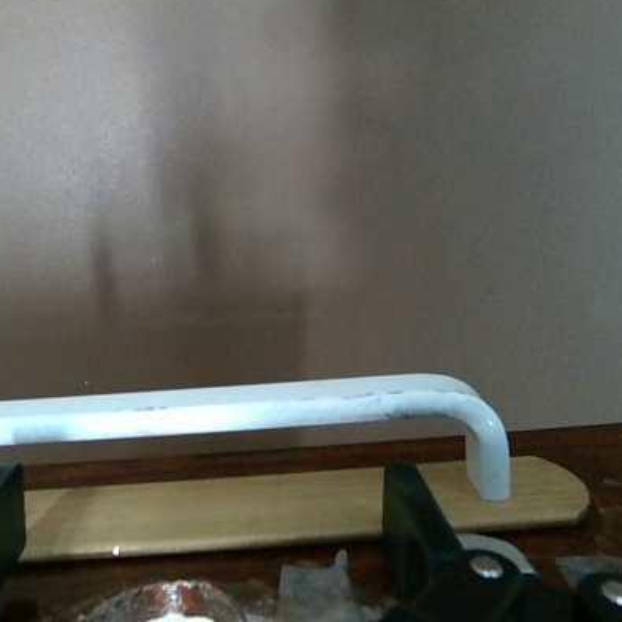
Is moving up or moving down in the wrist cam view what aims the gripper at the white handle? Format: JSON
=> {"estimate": "up"}
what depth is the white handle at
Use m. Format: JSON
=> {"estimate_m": 0.149}
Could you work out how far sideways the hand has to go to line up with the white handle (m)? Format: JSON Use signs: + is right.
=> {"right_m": 0.041}
